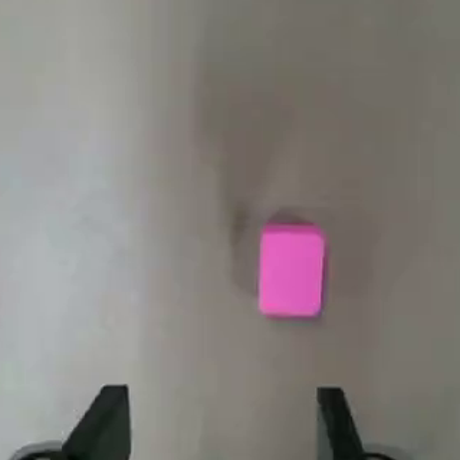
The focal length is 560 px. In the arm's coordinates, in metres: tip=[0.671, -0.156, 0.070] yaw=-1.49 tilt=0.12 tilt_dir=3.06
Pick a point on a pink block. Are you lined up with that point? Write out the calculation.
Pink block: at (291, 268)
Going straight down, the gripper lands at: (240, 309)
Gap right in the image ≈ 0.020 m
Gap up in the image ≈ 0.021 m
Image right, in the arm's axes = (cos(yaw), sin(yaw)) = (cos(-1.49), sin(-1.49)) = (0.081, -0.997)
Image up, in the arm's axes = (-sin(yaw), cos(yaw)) = (0.997, 0.081)
Move = gap right * image right + gap up * image up = 0.020 * (0.081, -0.997) + 0.021 * (0.997, 0.081) = (0.023, -0.018) m
Target = tip + move = (0.671, -0.156) + (0.023, -0.018) = (0.694, -0.174) m
Length of the move = sqrt(0.023^2 + (-0.018)^2) = 0.029 m
Lined up (within 0.02 m)? 0.029 >= 0.02, so no
